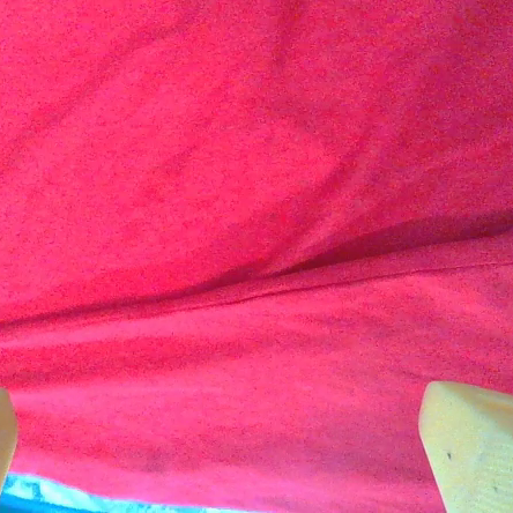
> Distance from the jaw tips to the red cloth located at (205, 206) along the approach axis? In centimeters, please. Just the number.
12
